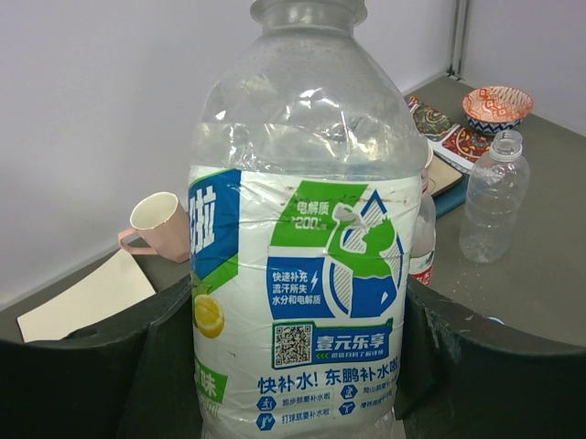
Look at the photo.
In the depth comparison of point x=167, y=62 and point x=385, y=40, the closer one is point x=167, y=62.
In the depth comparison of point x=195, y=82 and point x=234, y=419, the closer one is point x=234, y=419.
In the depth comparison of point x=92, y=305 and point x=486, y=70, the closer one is point x=92, y=305.
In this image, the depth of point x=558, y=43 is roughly 659 mm.
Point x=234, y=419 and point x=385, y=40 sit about 834 mm from each other.
